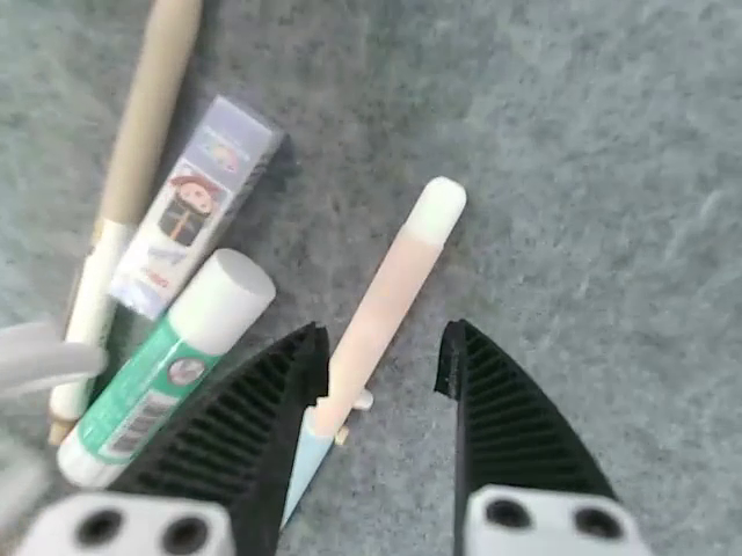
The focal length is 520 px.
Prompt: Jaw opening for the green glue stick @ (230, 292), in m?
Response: 0.018

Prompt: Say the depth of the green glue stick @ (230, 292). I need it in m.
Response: 0.133

